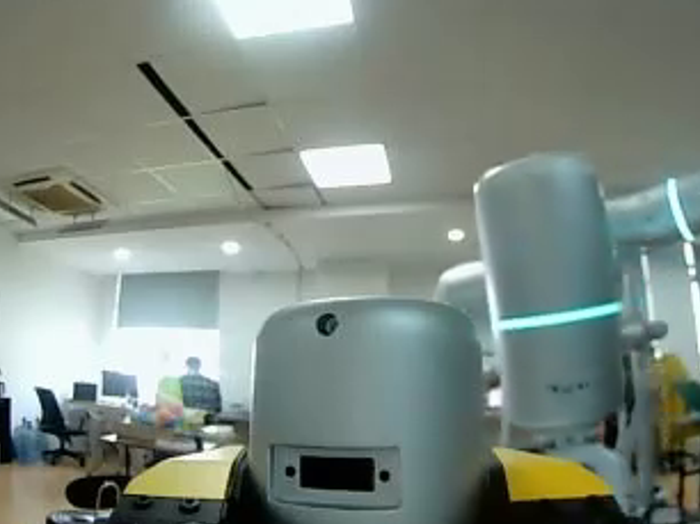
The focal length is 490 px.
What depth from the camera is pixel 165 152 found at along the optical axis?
3.28m

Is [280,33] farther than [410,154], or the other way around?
[410,154]

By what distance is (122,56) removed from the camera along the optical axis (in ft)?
7.31

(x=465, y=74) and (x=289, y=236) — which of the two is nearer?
(x=465, y=74)

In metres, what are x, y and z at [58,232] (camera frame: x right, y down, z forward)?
(-3.149, -0.293, 4.543)

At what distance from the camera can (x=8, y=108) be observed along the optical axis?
250.3 centimetres

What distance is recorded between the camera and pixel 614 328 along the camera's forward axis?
0.973 ft

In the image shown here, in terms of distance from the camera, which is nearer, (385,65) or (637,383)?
(637,383)

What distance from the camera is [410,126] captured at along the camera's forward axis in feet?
10.13

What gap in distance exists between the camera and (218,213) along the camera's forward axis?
171.75 inches

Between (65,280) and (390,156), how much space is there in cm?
431.0

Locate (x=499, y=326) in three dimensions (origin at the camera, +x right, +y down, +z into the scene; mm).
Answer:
(104, 45, 326)

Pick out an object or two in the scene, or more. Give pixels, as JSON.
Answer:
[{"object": "grey probe", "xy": [367, 438]}]

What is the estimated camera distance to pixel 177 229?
444.5cm

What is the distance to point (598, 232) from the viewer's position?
0.994ft

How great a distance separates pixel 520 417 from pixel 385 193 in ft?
12.68

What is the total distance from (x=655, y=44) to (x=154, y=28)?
2.65 meters

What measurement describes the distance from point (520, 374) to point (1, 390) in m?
5.48
